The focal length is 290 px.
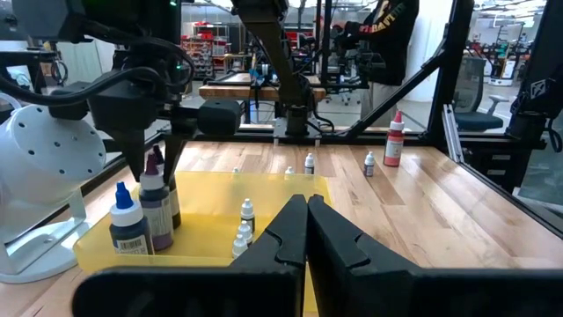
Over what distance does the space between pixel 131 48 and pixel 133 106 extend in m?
0.062

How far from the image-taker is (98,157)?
322mm

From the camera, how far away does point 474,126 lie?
2506 mm

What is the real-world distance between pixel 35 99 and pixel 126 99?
0.063m

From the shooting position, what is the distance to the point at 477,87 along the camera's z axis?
2.838m

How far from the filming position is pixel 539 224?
16.61 inches

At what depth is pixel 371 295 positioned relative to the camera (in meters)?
0.049

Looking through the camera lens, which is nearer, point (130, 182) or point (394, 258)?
point (394, 258)

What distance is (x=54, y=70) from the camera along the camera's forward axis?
13.071 ft

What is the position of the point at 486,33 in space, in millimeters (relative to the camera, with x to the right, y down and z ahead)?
(2596, -1633, 3602)

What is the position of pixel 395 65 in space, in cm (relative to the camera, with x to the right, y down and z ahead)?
(64.2, -55.3, 163.3)

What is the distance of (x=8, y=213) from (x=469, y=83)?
11.376 ft

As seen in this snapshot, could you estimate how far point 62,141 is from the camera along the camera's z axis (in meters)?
0.300

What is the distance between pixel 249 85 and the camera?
181.1 centimetres

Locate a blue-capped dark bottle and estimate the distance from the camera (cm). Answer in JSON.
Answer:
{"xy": [129, 226], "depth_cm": 26.7}

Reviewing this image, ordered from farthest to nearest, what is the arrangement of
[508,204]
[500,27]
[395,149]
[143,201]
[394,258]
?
1. [500,27]
2. [395,149]
3. [508,204]
4. [143,201]
5. [394,258]

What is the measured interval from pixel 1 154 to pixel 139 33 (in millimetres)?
176

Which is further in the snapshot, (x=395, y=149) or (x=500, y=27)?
(x=500, y=27)
